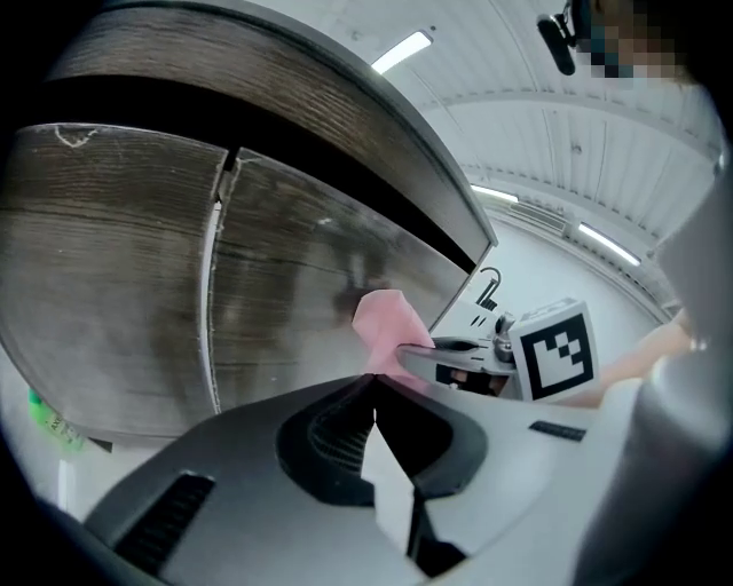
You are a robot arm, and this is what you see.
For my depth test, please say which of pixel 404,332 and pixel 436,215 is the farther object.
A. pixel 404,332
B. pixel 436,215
A
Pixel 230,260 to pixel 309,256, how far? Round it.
6 centimeters
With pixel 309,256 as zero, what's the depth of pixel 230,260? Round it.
-3 centimeters
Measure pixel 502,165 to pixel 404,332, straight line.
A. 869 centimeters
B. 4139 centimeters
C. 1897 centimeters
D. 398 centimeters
D
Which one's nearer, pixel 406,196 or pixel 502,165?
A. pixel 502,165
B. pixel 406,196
B
